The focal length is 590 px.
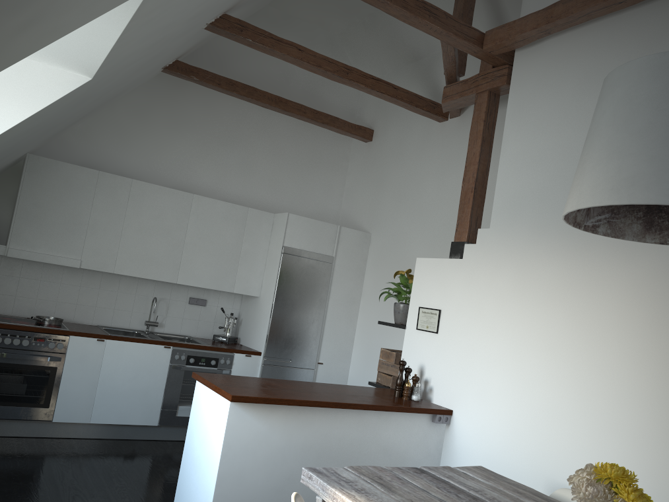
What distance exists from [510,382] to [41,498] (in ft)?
10.1

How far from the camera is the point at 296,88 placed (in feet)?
22.7

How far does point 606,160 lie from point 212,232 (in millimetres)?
4578

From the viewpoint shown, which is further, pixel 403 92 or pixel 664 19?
pixel 403 92

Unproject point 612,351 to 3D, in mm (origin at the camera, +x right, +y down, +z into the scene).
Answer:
(1523, 548, 3209)

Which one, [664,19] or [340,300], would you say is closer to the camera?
[664,19]

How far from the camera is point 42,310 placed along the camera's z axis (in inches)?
219

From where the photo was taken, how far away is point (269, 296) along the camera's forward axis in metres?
6.01

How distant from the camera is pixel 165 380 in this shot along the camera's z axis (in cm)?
541

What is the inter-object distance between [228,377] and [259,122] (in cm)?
362

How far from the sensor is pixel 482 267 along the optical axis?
415 centimetres

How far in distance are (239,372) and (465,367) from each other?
8.31 ft

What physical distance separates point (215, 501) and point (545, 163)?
2.91 metres

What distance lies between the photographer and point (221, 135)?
21.2ft

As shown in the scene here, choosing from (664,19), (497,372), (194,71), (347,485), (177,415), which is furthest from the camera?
(194,71)

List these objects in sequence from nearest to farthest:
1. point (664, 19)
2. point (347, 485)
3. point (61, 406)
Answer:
point (347, 485), point (664, 19), point (61, 406)

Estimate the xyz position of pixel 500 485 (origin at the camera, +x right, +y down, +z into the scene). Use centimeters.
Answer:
(80, 114, 283)

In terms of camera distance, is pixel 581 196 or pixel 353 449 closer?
pixel 581 196

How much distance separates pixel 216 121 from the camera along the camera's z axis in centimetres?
643

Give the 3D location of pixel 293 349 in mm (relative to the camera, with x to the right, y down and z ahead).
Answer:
(-424, 1015, 6061)

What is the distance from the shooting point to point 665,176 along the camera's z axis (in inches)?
67.2

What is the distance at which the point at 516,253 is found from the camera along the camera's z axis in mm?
3918

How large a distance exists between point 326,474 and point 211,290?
4116 millimetres
